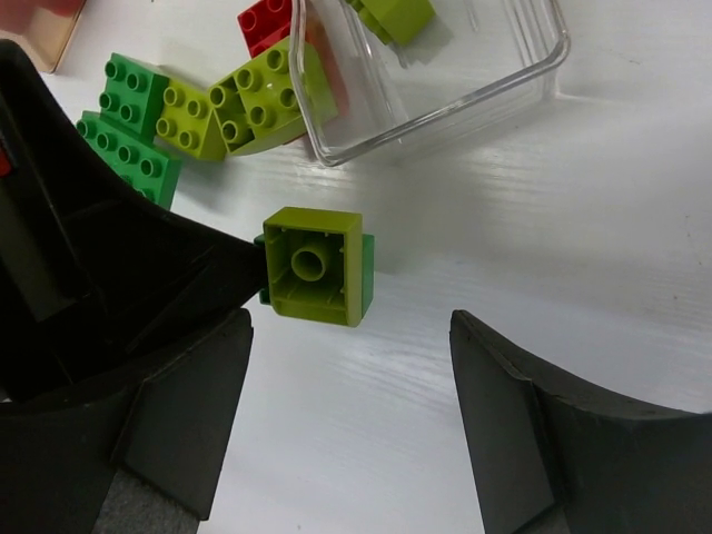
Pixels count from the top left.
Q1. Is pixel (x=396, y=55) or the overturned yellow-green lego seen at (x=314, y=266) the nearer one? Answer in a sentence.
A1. The overturned yellow-green lego seen at (x=314, y=266) is closest.

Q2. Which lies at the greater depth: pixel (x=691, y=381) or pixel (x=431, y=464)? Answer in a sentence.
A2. Pixel (x=431, y=464) is the farther one.

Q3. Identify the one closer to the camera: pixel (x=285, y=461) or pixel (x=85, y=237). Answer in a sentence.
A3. Pixel (x=85, y=237) is nearer.

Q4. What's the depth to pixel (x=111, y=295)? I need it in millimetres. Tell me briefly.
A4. Maybe 121 millimetres.

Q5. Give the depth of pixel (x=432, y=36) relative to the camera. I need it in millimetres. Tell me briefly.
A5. 185 millimetres, roughly.

